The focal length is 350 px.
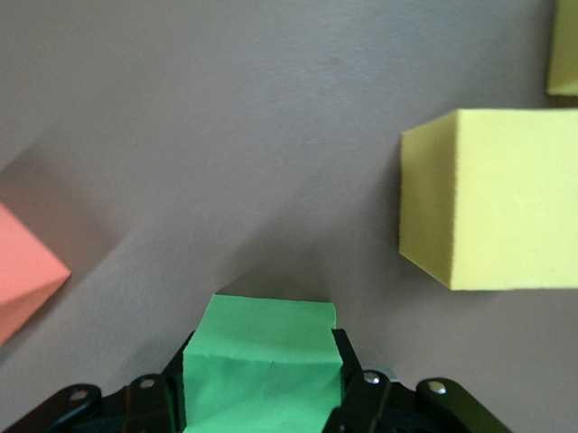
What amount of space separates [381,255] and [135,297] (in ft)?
0.416

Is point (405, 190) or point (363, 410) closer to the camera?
point (363, 410)

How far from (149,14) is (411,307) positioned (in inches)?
7.55

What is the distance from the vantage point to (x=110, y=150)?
0.170 metres

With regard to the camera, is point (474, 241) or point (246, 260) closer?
point (474, 241)

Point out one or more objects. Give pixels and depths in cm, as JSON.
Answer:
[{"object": "yellow cube", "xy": [492, 198], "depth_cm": 11.3}, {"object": "green block", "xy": [261, 360], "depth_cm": 11.8}]

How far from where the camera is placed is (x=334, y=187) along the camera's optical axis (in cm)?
17.2

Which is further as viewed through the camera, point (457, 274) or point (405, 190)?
point (405, 190)

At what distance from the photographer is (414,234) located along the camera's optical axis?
6.01 inches

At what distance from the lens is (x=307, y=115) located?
0.553 ft

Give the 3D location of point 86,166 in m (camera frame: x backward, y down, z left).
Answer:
(-0.171, -0.025, 0.101)

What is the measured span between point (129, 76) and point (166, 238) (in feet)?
0.264

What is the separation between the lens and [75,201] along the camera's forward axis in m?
0.173

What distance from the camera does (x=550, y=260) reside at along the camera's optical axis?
0.115 m

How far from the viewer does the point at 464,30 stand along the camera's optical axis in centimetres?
16.4

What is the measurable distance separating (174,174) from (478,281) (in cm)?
13.9

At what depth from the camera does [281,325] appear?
14.7cm

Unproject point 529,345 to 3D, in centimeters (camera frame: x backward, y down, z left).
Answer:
(-18.2, 6.7, -12.5)
